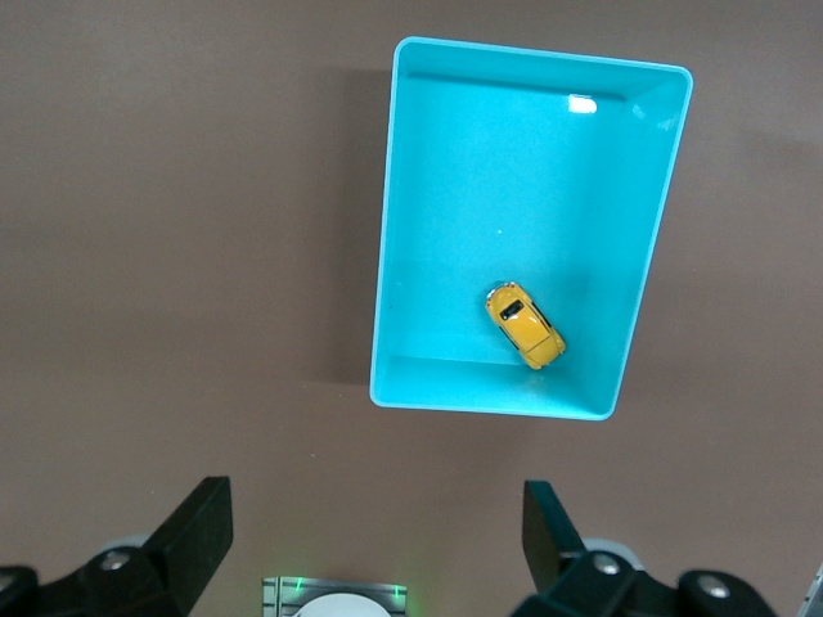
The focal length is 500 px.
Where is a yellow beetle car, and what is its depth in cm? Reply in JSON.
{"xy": [516, 314], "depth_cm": 52.8}
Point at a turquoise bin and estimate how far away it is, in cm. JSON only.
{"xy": [530, 161], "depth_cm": 51.0}
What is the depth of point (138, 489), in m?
0.618
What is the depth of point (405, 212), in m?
0.523
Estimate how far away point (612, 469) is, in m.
0.630
